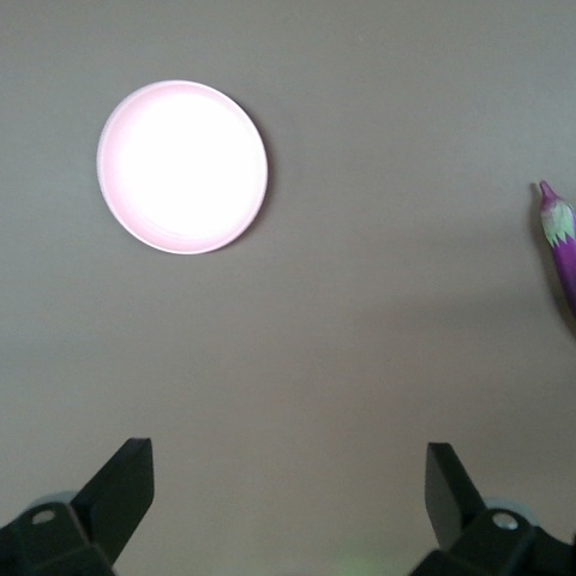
Keeping the camera still, which direction would the pink plate at pixel (x=180, y=153) have to move to be centred left-to-right in the image? Answer left or right.
Answer:
right
Quick one: the pink plate at pixel (x=180, y=153) narrower than 10 centimetres? Return a boolean.
Answer:
false
